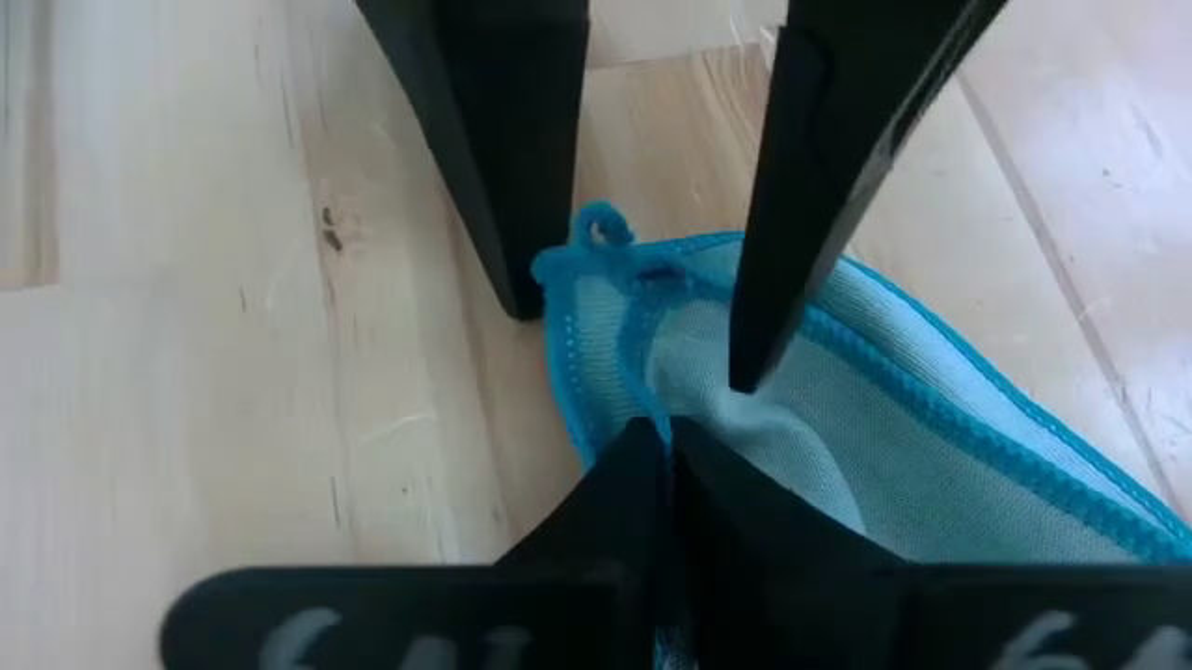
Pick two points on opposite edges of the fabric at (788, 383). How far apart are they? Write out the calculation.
Actual size: about 11.3 cm
Edge pixels: (546, 313), (1136, 484)
Size in pixels = sqrt((1136 - 546)^2 + (484 - 313)^2) = 614 px
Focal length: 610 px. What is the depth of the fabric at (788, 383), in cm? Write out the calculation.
Depth = focal length * actual size / size in pixels = 610 * 11.3 / 614 = 11.2 cm
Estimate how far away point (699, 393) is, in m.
0.111
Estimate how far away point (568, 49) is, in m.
0.107
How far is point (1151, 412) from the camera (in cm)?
11.4
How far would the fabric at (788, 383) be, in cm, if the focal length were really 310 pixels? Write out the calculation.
Depth = focal length * actual size / size in pixels = 310 * 11.3 / 614 = 5.7 cm
